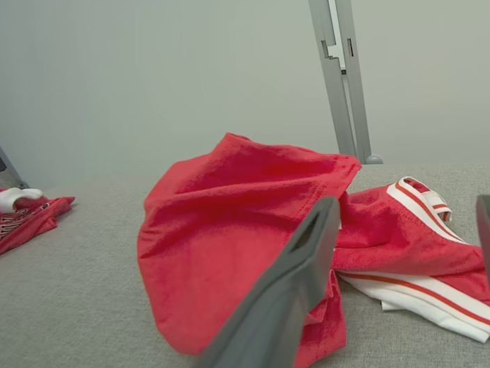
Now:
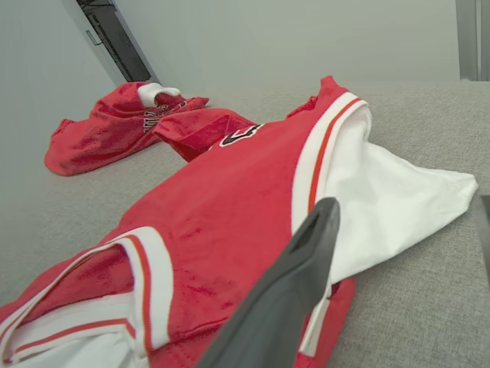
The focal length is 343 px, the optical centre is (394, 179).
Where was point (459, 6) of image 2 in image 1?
[330, 99]
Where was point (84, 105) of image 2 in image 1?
out of view
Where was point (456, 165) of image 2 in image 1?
hidden
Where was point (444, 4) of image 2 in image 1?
[318, 97]
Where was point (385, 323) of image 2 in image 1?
out of view
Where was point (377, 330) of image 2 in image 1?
out of view
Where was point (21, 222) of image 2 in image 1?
out of view
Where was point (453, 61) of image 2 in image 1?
[332, 143]
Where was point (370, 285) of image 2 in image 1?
hidden
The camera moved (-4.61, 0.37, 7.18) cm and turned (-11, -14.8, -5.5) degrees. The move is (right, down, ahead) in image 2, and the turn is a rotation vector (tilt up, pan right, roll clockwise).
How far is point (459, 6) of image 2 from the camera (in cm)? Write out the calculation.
Match in image 1: (330, 99)
Lens distortion: small
Without the rotation = (330, 99) rotated by (11, 14.8, 5.5) degrees = (430, 25)
Shift in x = 430 - 459 = -29 px
Pixels from centre = 430 - 394 = 36 px
Depth = (focal length × move right - pixels from centre × move ahead) / shift = (343 × (-4.61) - 36 × 7.18) / (-29) = (-1581.23 - 258.48) / (-29) = -1839.71 / (-29) = 63.4 cm
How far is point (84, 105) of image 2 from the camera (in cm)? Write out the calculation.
Match in image 1: out of view, so can't triangulate
Depth ≈ 77.5 cm
